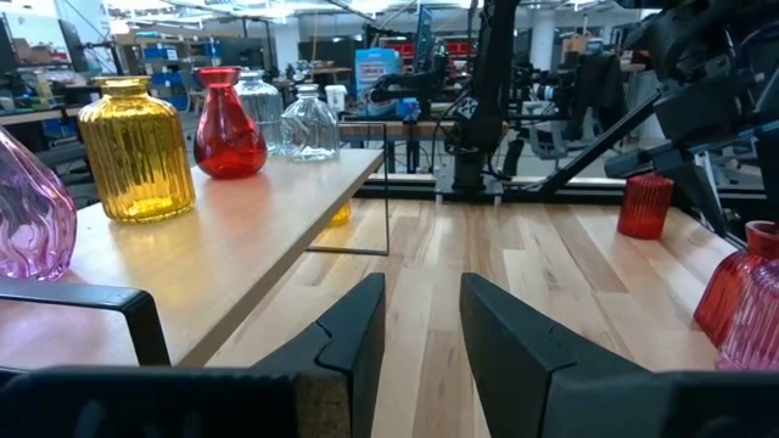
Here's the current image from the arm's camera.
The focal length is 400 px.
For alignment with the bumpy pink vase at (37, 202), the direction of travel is left.
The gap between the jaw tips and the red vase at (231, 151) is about 31.5 cm.
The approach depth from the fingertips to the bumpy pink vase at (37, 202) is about 8.1 cm.
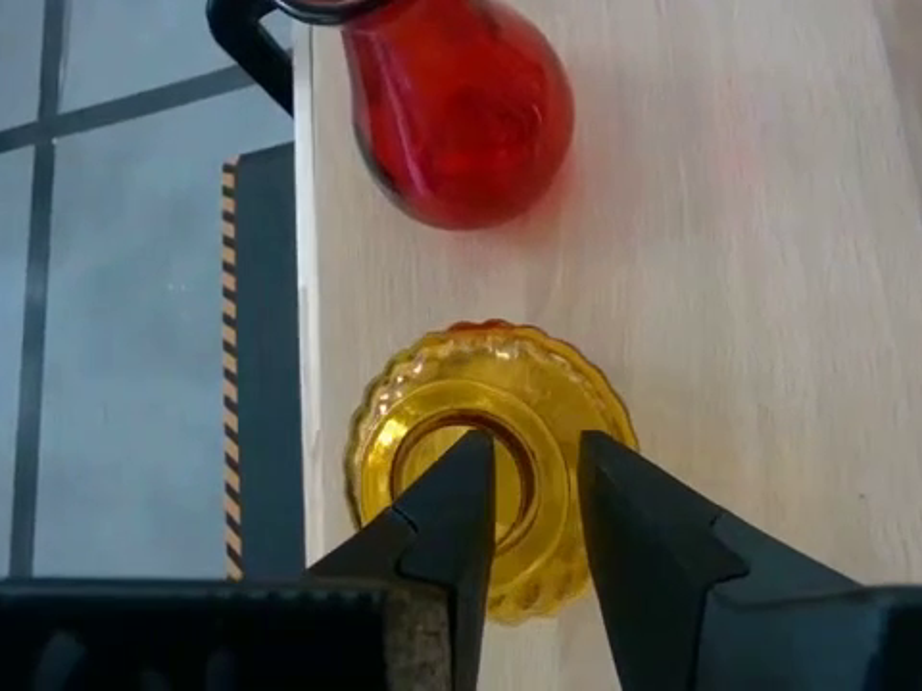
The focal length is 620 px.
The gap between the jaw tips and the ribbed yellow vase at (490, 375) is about 1.9 cm.
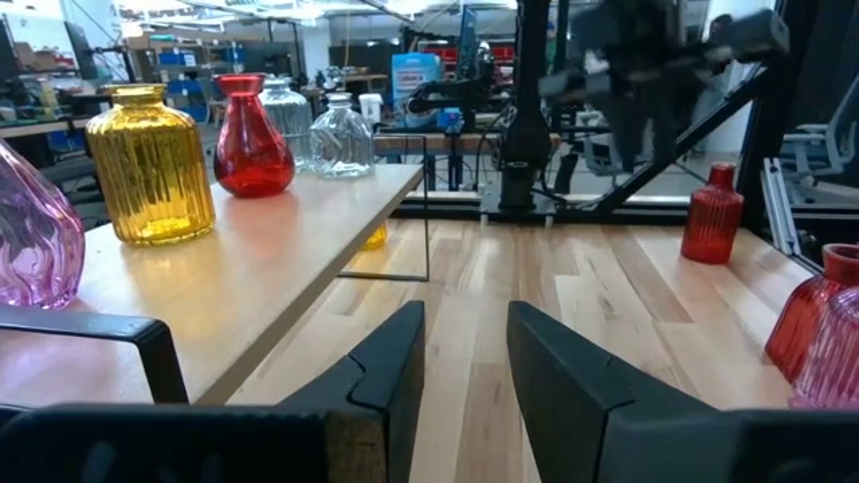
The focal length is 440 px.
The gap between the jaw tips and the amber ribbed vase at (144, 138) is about 23.8 cm.
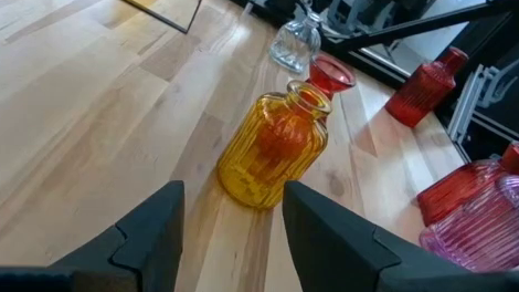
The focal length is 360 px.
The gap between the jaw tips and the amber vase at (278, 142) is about 14.6 cm.
